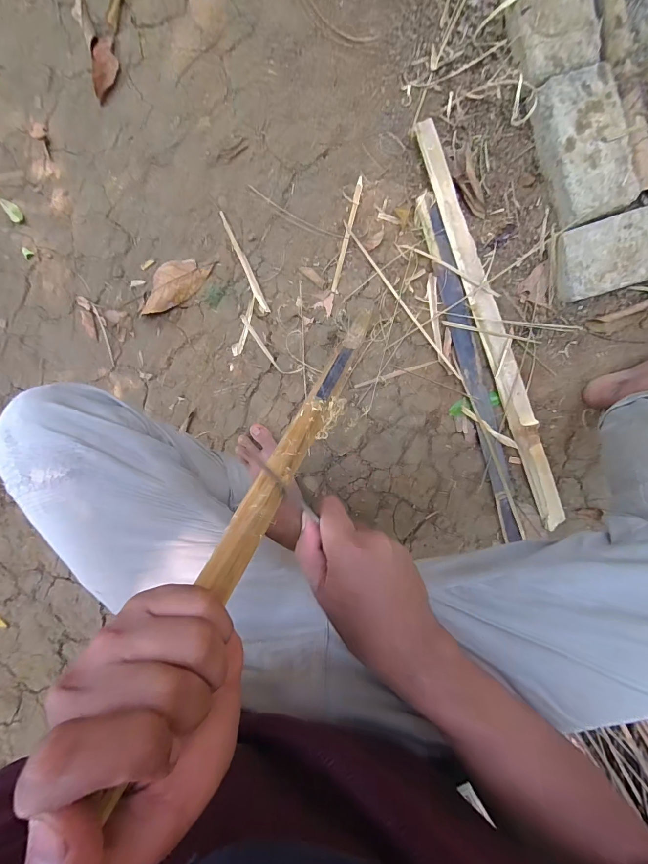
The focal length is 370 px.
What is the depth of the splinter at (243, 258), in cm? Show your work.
Endpoints: (220, 210), (266, 314)
Real span ≈ 21.0 cm
Span in pixels = sqrt((266 - 220)^2 + (314 - 210)^2) = 114 px
Distance = focal length * real span / span in pixels = 370 * 21.0 / 114 = 68.2 cm
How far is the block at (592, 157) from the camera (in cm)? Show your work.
Endpoints: (561, 74), (604, 216)
Real span ≈ 23.0 cm
Span in pixels = sqrt((604 - 561)^2 + (216 - 74)^2) = 148 px
Distance = focal length * real span / span in pixels = 370 * 23.0 / 148 = 57.5 cm
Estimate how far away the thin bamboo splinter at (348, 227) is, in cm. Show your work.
Endpoints: (362, 176), (332, 293)
Real span ≈ 21.6 cm
Span in pixels = sqrt((362 - 332)^2 + (293 - 176)^2) = 121 px
Distance = focal length * real span / span in pixels = 370 * 21.6 / 121 = 66.0 cm
